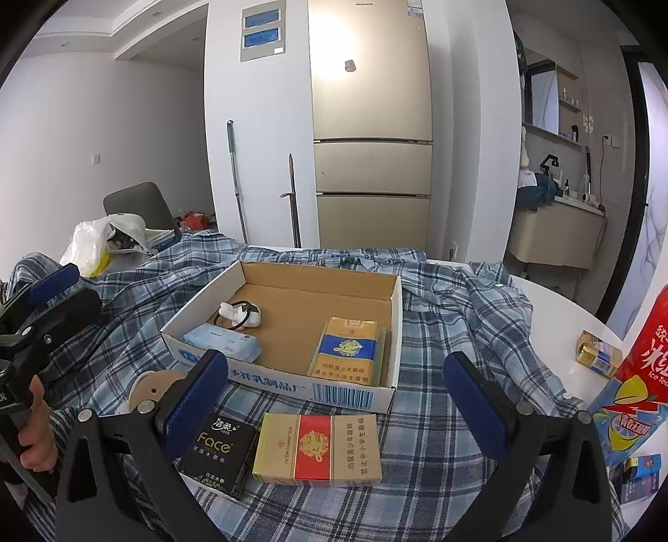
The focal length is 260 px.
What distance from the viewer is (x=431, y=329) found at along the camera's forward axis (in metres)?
0.293

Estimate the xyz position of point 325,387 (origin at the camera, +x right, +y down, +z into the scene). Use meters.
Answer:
(-0.006, 0.086, 0.190)

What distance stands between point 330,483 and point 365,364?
108mm

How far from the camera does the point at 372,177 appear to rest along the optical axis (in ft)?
3.449

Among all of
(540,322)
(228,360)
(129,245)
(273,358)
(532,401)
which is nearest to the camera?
(532,401)

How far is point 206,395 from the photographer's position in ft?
0.267

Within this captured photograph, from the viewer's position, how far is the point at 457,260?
53.88 inches

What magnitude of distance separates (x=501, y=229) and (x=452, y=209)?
40.0 cm

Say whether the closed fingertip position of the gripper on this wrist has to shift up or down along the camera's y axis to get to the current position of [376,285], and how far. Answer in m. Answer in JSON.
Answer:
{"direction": "up", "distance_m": 0.026}

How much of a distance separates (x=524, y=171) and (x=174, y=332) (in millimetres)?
1490

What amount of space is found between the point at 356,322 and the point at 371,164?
0.940m

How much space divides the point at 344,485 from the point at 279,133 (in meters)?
1.732

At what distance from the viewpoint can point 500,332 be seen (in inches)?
8.71

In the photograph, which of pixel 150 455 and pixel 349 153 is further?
pixel 349 153

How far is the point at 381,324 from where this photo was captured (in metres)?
0.305

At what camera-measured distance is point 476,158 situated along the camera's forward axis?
39.56 inches

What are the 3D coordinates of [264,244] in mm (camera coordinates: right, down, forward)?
(-514, -255, 1856)

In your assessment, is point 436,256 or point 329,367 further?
point 436,256

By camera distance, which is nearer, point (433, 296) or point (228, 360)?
point (228, 360)

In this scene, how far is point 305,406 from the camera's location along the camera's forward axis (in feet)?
0.679

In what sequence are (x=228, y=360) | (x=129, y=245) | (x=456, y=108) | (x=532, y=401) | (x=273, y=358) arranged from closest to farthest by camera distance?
1. (x=532, y=401)
2. (x=228, y=360)
3. (x=273, y=358)
4. (x=129, y=245)
5. (x=456, y=108)

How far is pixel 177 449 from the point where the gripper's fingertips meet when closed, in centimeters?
9.0

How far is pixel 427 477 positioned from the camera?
0.455 feet

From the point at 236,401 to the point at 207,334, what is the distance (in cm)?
7.7

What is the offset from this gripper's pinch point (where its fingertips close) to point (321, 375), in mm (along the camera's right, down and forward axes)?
(-11, 45, 77)

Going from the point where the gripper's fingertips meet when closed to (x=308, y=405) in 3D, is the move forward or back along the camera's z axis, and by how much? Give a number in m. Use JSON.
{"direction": "forward", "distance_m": 0.079}

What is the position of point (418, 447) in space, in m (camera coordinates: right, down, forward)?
(0.068, 0.136, 0.164)
